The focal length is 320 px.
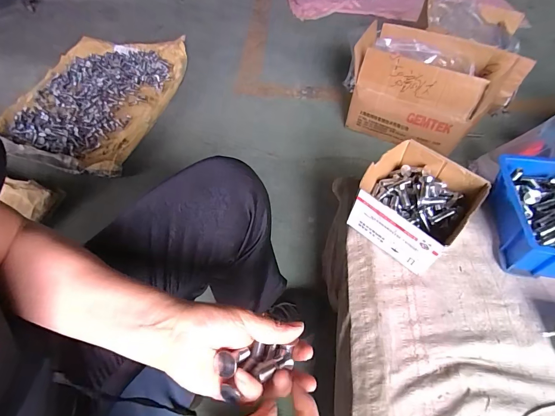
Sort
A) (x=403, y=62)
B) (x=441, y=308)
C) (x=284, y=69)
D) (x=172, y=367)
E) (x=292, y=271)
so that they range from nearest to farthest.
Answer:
(x=172, y=367) → (x=441, y=308) → (x=292, y=271) → (x=403, y=62) → (x=284, y=69)

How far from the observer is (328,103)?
1.219 metres

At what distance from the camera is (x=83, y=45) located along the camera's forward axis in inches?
54.58

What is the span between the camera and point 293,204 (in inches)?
35.71

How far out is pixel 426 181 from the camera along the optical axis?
0.463 m

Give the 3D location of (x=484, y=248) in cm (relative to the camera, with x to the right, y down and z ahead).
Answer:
(31.3, 6.1, 48.9)

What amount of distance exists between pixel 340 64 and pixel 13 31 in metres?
1.605

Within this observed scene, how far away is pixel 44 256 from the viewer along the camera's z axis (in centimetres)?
27.6

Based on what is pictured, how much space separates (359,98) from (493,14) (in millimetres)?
634

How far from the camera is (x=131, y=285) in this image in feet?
0.902

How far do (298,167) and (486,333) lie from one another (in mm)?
706

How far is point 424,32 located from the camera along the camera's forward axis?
102.2 centimetres

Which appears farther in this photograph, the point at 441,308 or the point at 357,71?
the point at 357,71

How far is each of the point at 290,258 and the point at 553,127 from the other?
746 millimetres

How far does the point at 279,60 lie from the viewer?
4.860 ft

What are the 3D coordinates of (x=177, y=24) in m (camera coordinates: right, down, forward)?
(-0.491, -0.898, 1.584)

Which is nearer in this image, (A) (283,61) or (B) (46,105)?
(B) (46,105)

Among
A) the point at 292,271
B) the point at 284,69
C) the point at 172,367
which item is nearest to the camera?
the point at 172,367

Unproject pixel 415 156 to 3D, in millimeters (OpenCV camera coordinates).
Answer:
(215, -80, 505)

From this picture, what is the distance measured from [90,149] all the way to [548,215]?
1.139 m

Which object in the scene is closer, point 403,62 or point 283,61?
point 403,62

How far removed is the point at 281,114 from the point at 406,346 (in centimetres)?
90.9

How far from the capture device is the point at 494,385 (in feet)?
1.224
